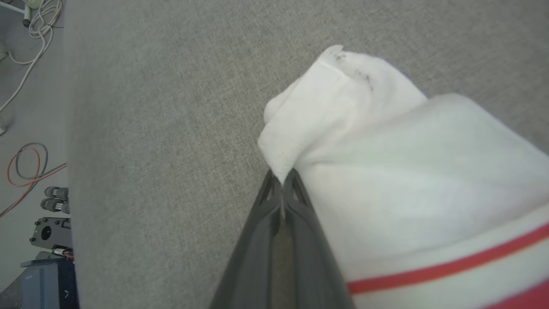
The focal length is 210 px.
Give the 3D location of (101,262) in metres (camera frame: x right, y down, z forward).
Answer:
(-0.103, 0.066, 0.123)

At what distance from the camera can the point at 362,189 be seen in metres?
0.088

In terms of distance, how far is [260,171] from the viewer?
4.13 inches

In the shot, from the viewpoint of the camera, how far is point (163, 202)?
117 mm

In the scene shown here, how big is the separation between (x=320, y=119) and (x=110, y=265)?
0.144 metres

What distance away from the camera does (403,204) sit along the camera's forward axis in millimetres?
83

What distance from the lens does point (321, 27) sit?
0.116 meters

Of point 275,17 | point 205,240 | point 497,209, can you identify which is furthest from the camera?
point 275,17

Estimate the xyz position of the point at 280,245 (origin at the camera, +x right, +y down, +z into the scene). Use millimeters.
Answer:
(3, 41, 94)

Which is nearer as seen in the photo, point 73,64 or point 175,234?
point 175,234

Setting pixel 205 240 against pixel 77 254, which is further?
pixel 77 254

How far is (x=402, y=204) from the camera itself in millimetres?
83

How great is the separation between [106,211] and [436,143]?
180 millimetres

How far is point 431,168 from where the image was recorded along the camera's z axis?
8.3 cm

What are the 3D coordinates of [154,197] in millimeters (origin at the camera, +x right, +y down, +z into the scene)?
(-68, 25, 119)

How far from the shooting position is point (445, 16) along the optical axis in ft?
0.336

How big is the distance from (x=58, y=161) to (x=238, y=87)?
6.57 inches

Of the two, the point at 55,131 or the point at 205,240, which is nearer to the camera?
the point at 205,240

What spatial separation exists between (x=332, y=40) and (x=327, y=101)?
0.139 feet

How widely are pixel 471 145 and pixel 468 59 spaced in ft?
0.146

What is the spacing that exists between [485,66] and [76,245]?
0.825 feet

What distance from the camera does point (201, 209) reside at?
10.9cm

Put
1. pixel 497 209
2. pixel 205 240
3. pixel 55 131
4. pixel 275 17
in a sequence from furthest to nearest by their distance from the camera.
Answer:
pixel 55 131, pixel 275 17, pixel 205 240, pixel 497 209
